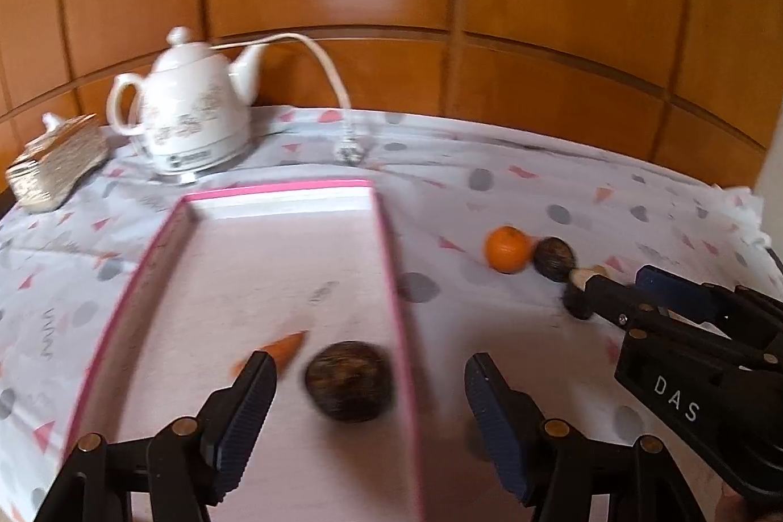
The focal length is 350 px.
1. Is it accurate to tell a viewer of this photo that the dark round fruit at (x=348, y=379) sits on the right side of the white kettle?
Yes
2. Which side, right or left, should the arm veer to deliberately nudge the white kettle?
Left
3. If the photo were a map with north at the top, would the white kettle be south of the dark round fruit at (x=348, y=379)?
No
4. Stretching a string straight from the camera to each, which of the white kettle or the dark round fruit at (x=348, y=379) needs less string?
The dark round fruit
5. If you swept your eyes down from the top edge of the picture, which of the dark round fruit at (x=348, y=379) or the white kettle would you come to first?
The white kettle
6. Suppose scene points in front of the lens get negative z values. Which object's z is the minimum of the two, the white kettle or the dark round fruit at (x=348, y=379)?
The white kettle
